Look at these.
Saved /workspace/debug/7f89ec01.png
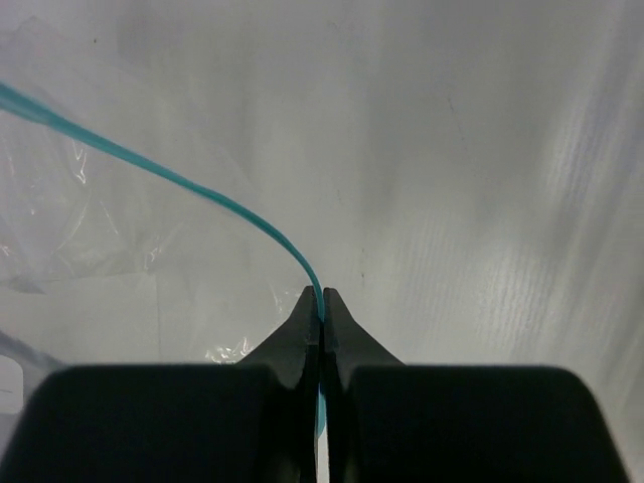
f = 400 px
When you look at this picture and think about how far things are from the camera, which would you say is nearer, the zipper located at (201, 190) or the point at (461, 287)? The point at (461, 287).
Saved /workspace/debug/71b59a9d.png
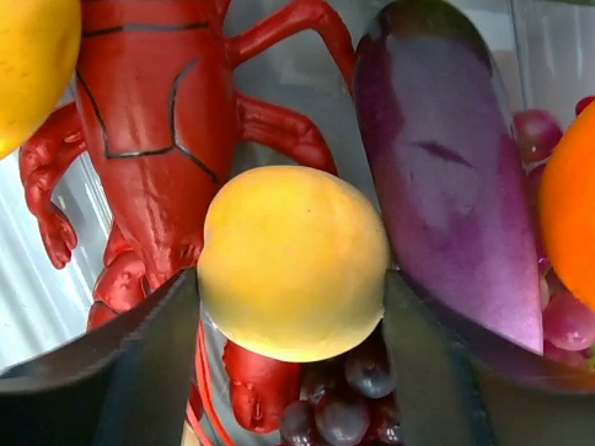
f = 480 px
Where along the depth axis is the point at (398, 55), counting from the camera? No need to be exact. 5 in.
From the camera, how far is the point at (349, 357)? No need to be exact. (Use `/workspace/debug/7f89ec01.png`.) 3 in.
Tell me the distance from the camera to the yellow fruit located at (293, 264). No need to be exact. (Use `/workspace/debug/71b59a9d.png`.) 5 in.
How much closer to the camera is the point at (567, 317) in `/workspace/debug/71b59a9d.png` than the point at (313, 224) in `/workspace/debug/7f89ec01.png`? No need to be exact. 3 in.
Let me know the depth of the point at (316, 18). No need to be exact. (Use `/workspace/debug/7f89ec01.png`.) 8 in.
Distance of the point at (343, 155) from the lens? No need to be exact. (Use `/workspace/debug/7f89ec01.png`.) 9 in.
